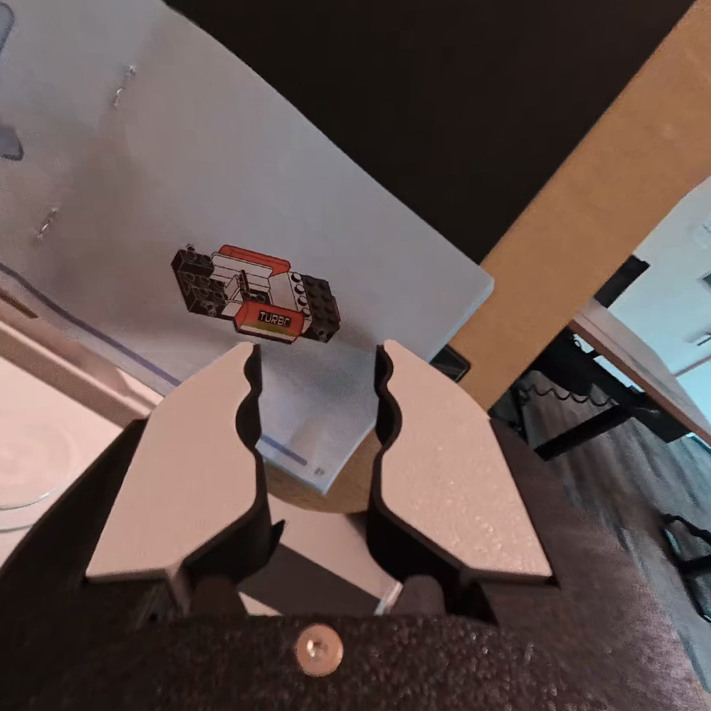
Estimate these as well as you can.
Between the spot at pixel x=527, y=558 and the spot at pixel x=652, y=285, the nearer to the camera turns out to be the spot at pixel x=527, y=558.
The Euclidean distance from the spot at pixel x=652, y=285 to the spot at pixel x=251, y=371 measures 5140 mm.
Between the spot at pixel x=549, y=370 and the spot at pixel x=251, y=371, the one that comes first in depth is the spot at pixel x=251, y=371.
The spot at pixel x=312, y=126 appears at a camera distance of 126 mm.
